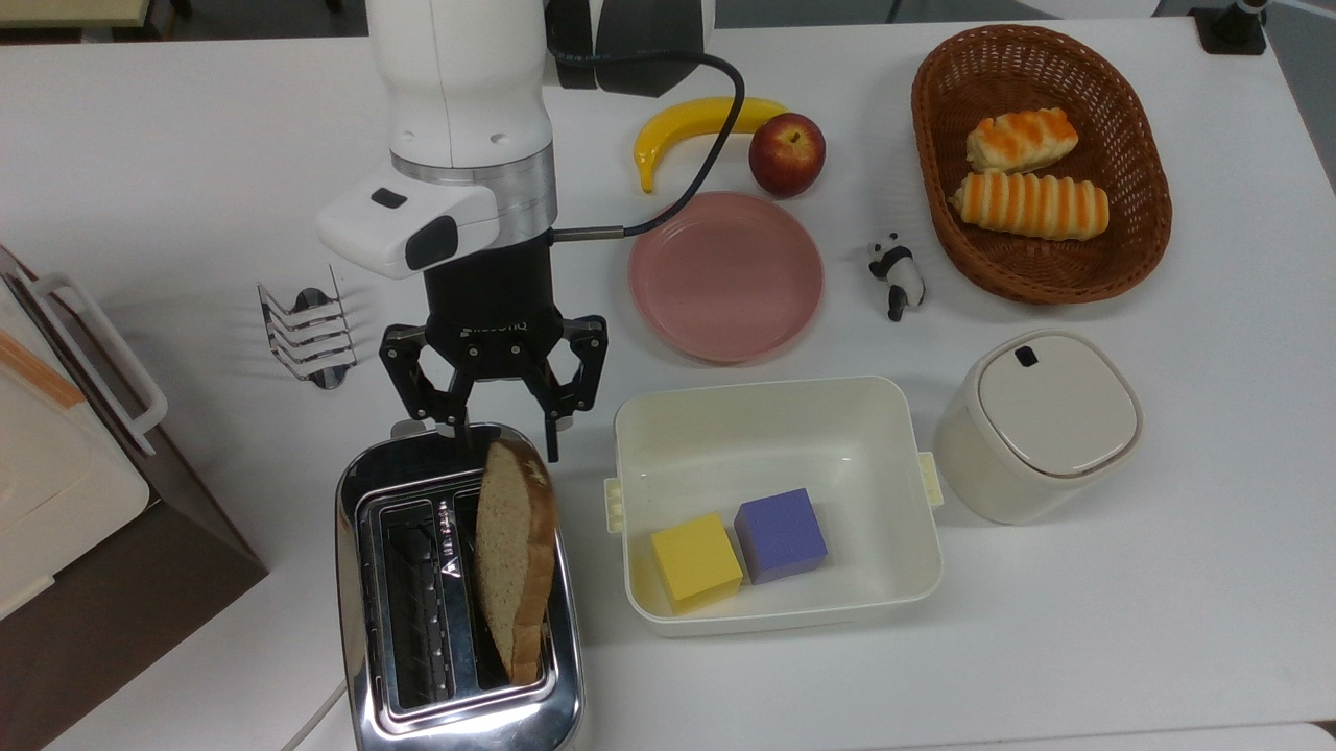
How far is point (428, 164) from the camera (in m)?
0.474
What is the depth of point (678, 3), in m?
0.506
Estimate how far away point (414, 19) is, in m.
0.433
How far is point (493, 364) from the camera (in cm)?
58.1
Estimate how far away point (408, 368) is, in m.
0.576
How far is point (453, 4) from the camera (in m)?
0.429
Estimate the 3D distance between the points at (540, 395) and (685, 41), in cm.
23.2
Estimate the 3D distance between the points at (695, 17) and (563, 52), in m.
0.077
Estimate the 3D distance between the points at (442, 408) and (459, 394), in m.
0.025
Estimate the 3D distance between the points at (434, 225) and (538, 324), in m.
0.115
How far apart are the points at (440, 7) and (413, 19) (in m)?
0.015
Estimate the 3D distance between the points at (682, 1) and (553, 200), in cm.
12.9
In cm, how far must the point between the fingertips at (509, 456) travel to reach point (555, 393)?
6.0
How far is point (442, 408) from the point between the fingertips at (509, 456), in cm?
6.2
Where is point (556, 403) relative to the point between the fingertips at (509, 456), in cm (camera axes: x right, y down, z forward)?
3.7, -3.8, -3.7
